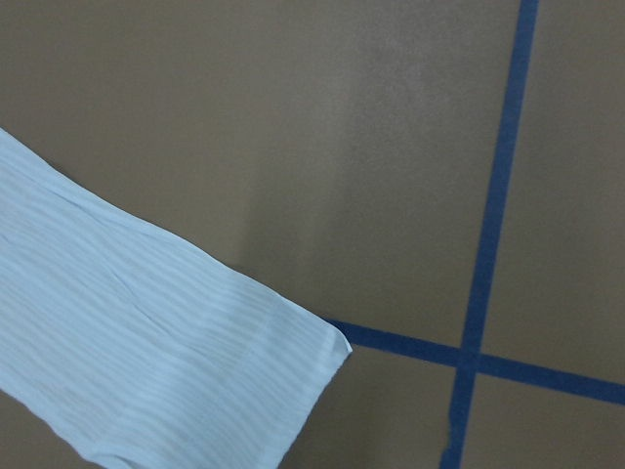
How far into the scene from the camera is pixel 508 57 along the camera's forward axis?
25.0 centimetres

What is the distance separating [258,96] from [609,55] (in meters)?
0.195

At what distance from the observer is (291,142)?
0.254 m

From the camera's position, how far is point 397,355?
9.19 inches

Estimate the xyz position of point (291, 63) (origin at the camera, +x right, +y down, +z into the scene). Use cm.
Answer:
(-1.3, -9.8, 26.1)

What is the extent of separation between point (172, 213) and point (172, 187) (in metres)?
0.015

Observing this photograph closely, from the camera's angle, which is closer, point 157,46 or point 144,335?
point 144,335

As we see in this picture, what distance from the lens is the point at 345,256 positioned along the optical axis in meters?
0.243

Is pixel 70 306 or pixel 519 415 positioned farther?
pixel 70 306

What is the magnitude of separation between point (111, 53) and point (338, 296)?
19.8 cm

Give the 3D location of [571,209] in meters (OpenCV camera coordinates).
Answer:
(0.135, -0.012, 0.236)

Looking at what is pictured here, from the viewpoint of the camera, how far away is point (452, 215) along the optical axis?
24.1cm

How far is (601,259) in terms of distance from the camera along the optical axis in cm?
23.2

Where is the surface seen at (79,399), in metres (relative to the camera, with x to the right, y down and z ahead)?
(-0.126, 0.089, 0.242)

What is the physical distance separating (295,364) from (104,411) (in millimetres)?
104

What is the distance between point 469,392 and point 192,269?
158mm

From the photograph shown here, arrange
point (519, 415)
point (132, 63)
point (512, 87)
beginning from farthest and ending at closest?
point (132, 63)
point (512, 87)
point (519, 415)

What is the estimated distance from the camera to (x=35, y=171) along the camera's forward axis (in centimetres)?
26.3

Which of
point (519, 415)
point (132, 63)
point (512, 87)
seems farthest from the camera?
point (132, 63)

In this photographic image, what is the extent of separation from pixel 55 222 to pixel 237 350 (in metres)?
0.129

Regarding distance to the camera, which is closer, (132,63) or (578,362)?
(578,362)

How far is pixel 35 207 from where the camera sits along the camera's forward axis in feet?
0.852

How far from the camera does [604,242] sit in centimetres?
23.2
